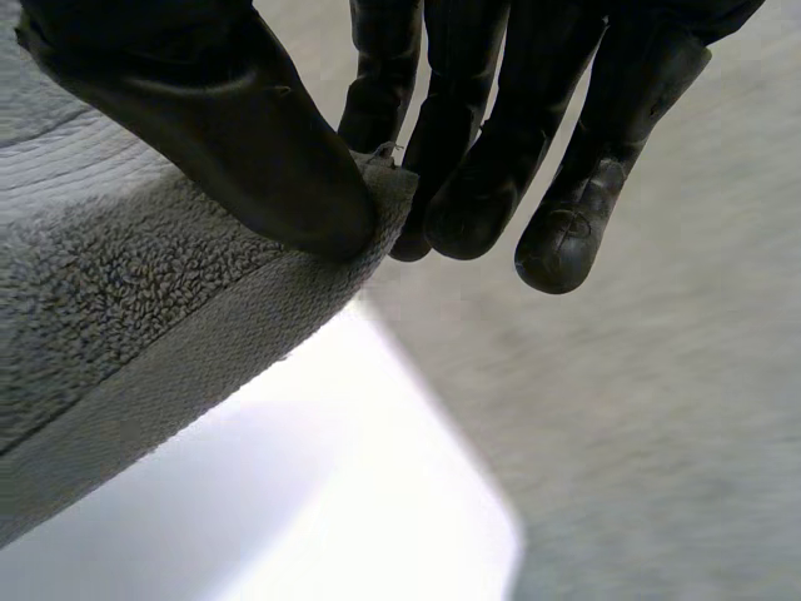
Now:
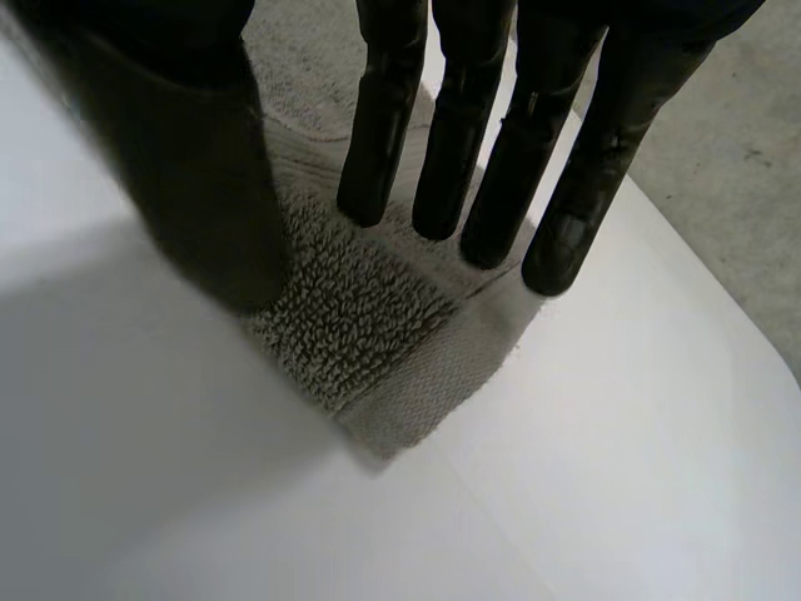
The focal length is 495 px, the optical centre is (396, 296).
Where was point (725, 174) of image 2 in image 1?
[468, 381]
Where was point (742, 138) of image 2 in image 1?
[476, 358]
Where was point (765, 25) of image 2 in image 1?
[483, 288]
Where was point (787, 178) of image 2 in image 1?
[504, 390]
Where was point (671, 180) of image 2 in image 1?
[435, 379]
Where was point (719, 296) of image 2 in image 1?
[462, 472]
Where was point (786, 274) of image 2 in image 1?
[510, 458]
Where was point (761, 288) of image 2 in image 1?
[496, 466]
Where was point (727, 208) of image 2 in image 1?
[471, 405]
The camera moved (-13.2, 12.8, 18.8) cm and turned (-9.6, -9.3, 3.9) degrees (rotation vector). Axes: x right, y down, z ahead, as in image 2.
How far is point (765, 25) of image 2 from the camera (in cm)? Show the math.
In image 1: (483, 288)
Lens distortion: small
Without the rotation = (483, 288) rotated by (9.6, 9.3, -3.9) degrees = (568, 193)
Parallax in x = 568 − 765 = -197 px
Pixels from centre = 568 − 396 = 172 px
Depth = (focal length × move right − pixels from centre × move ahead) ÷ parallax = (495 × (-13.2) − 172 × 18.8) ÷ (-197) = (-6534 − 3233.6) ÷ (-197) = -9767.6 ÷ (-197) = 49.6 cm
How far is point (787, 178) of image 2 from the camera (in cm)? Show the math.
In image 1: (504, 390)
Lens distortion: small
Without the rotation = (504, 390) rotated by (9.6, 9.3, -3.9) degrees = (593, 298)
Parallax in x = 593 − 787 = -194 px
Pixels from centre = 593 − 396 = 197 px
Depth = (focal length × move right − pixels from centre × move ahead) ÷ parallax = (495 × (-13.2) − 197 × 18.8) ÷ (-194) = (-6534 − 3703.6) ÷ (-194) = -10237.6 ÷ (-194) = 52.8 cm
